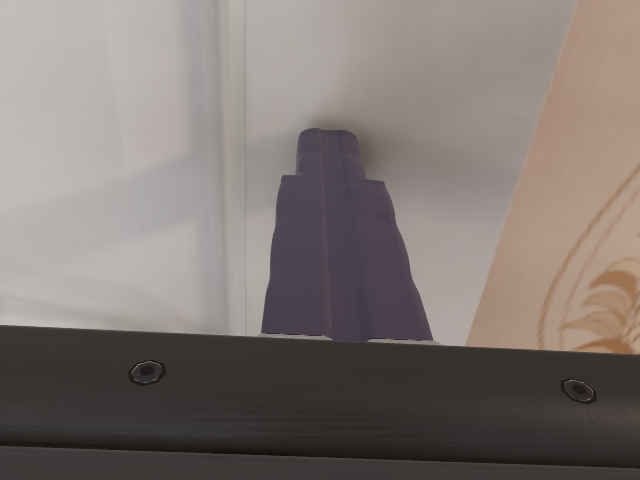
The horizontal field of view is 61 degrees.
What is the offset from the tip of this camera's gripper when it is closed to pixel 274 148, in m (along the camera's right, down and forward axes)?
(-0.020, -0.005, 0.005)

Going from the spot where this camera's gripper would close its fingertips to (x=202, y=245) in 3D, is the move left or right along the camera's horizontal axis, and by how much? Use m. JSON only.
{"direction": "left", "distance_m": 0.058}

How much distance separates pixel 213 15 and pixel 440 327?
6.29 inches

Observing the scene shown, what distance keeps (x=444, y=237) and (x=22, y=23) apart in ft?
0.597

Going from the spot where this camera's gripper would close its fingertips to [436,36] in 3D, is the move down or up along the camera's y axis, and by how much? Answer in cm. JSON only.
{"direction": "up", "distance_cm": 3.6}

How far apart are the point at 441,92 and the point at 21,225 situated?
0.208 meters

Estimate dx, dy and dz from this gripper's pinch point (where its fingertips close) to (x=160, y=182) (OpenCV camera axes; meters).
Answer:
(-0.072, 0.005, 0.034)

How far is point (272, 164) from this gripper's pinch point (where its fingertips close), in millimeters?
23

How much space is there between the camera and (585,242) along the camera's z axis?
0.502 meters

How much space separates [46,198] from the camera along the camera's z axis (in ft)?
0.832

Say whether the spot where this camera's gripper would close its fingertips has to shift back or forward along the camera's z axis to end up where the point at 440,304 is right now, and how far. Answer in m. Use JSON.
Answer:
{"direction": "forward", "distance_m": 0.032}

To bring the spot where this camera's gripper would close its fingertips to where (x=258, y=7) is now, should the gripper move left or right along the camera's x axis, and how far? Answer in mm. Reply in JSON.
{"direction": "left", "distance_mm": 23}

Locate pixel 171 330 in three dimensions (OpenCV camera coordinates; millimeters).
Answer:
(-82, 50, 300)

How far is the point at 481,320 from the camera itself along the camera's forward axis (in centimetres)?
54.9

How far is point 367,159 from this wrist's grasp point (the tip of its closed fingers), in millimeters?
16

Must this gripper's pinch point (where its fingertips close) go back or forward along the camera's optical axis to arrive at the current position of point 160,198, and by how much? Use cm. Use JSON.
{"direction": "forward", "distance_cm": 3.9}

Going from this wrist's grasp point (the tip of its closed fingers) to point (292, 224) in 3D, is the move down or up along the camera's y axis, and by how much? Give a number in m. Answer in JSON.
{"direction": "down", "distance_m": 0.026}

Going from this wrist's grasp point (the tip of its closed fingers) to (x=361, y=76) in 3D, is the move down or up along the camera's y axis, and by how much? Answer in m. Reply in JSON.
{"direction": "up", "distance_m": 0.026}

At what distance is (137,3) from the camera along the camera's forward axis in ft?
0.646

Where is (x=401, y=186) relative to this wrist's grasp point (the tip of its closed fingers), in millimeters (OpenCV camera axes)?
(29, 10, 4)
